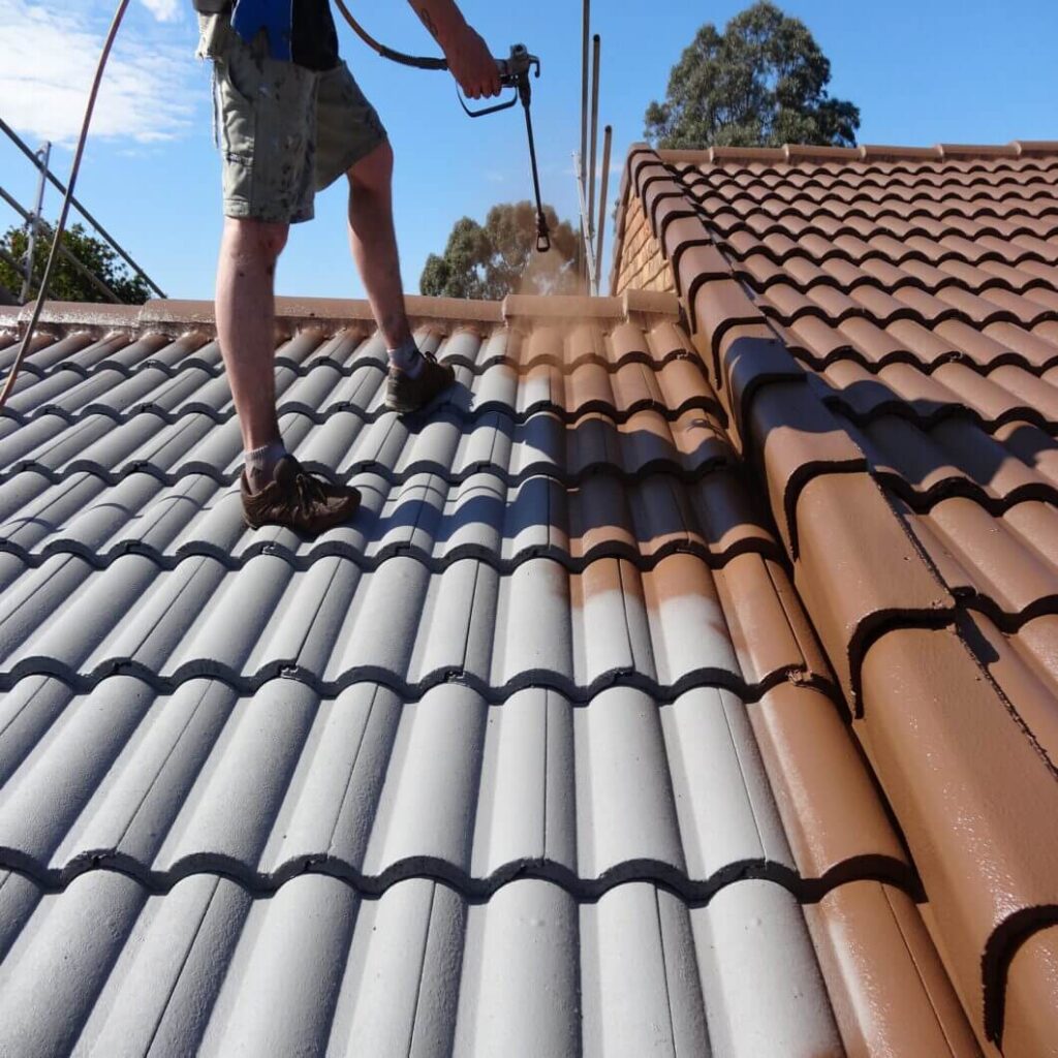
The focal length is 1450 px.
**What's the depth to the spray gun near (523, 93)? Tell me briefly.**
About 3.70 meters from the camera.

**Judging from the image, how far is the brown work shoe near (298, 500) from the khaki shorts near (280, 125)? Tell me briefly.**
About 0.85 meters apart.

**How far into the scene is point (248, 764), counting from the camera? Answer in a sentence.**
Its depth is about 2.61 meters.

